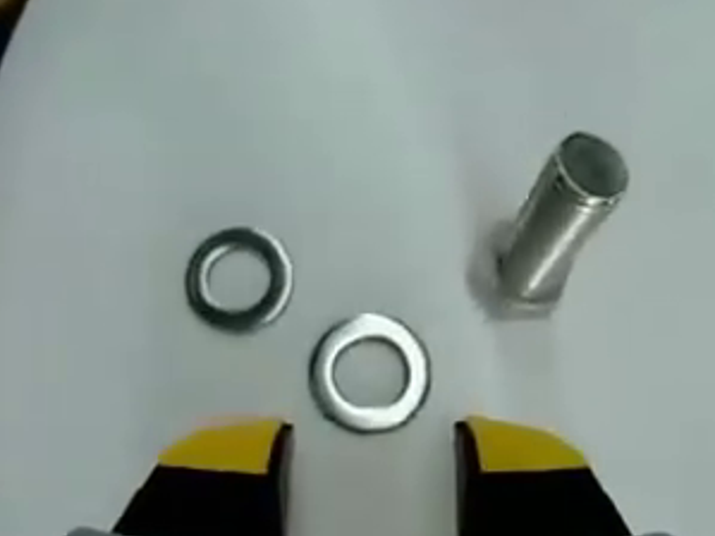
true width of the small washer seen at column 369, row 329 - 3 centimeters
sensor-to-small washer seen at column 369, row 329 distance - 15 centimeters
